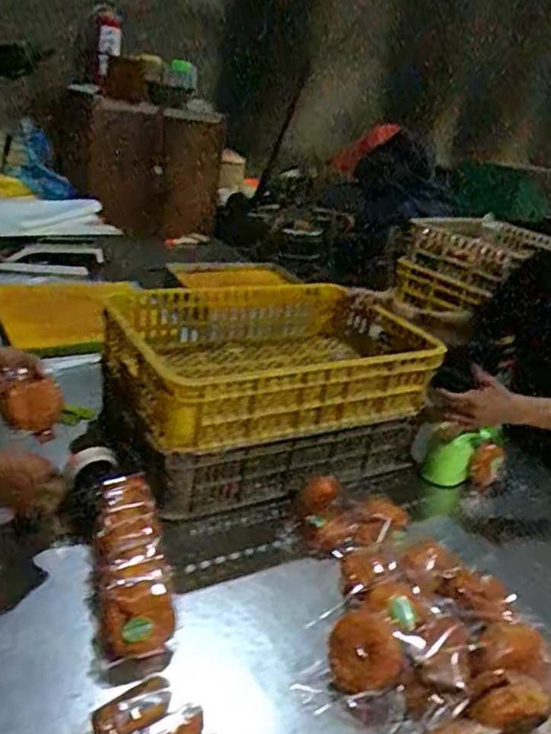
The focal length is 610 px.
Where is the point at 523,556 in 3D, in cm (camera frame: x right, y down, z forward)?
(45.4, 34.7, 112.7)

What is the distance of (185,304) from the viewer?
4.742ft

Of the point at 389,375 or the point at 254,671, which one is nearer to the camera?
the point at 254,671

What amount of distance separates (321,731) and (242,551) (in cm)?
34.7

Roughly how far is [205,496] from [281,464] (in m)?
0.162

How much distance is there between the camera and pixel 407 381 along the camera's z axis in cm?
125.0

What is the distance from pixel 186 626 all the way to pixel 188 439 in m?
0.309

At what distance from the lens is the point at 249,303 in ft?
5.030

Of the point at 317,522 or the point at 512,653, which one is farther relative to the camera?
the point at 317,522

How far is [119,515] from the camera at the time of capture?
3.215ft

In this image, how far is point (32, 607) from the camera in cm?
90.8

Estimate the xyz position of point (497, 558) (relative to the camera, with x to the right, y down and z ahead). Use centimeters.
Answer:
(39.9, 34.3, 110.6)

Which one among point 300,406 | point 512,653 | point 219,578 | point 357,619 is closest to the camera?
point 512,653

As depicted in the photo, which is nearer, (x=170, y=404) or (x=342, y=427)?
(x=170, y=404)

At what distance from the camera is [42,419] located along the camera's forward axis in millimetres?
1082

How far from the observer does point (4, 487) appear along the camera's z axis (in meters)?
0.961

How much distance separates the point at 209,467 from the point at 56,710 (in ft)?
1.469

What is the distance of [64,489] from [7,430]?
5.86 inches

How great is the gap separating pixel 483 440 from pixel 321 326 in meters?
0.501

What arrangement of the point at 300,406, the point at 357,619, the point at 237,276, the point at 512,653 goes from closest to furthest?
the point at 512,653
the point at 357,619
the point at 300,406
the point at 237,276

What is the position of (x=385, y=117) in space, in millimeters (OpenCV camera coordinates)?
(230, -519, 1274)

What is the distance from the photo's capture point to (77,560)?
0.984 metres

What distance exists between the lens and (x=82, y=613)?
0.904 metres
